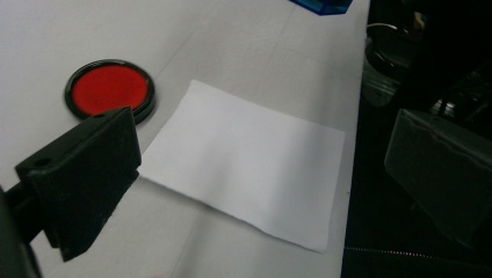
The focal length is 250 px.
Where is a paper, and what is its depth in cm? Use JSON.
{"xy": [239, 155], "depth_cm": 20.9}
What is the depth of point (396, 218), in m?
0.219
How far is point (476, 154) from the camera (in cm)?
5.7
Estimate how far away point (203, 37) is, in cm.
28.0
